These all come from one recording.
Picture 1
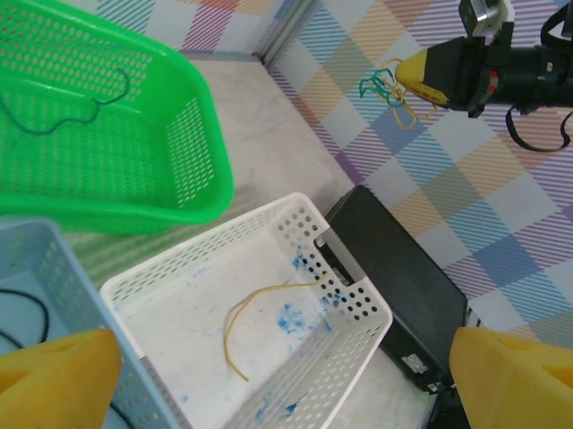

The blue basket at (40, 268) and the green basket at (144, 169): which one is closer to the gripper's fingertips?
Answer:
blue basket
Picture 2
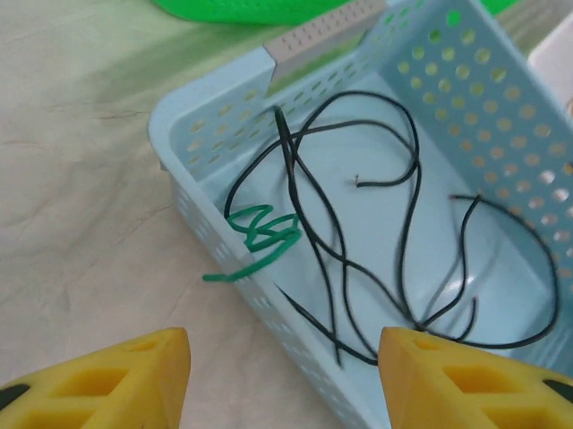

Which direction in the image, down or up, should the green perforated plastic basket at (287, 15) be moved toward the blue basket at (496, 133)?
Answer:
down
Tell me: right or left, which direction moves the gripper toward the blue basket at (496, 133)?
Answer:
right
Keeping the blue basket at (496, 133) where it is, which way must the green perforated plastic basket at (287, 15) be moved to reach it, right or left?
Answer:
right
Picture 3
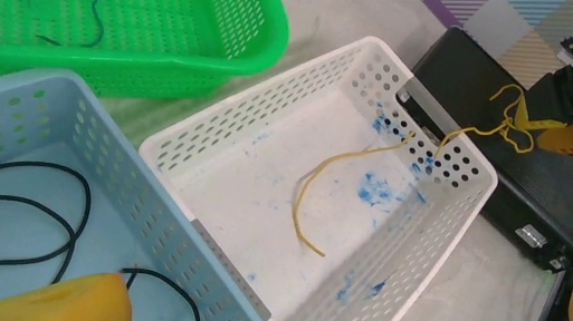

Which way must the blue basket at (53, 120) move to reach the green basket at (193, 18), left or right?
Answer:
right
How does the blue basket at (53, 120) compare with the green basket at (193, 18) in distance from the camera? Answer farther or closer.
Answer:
closer
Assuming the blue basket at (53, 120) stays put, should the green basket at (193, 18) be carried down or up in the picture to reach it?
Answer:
down
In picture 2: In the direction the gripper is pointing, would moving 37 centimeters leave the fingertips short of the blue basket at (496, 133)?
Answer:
nope
